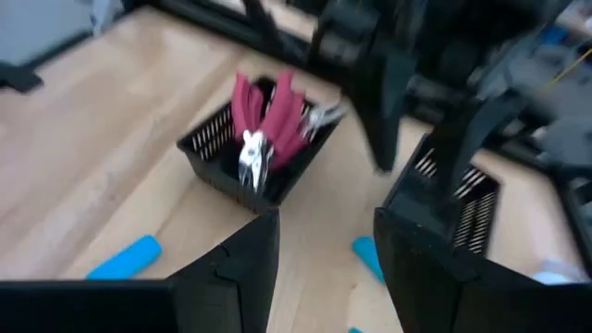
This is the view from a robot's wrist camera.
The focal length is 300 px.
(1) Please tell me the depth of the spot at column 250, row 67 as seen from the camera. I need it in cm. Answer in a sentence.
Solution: From the lens, the spot at column 250, row 67 is about 45.9 cm away.
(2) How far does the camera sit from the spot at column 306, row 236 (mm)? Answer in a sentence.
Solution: The spot at column 306, row 236 has a depth from the camera of 315 mm.
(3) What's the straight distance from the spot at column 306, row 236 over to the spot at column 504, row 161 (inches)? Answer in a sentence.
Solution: The spot at column 504, row 161 lies at a distance from the spot at column 306, row 236 of about 15.4 in.
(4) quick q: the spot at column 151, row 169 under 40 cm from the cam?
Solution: Yes.
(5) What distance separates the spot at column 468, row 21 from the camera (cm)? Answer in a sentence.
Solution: Seen from the camera, the spot at column 468, row 21 lies at a depth of 18.6 cm.
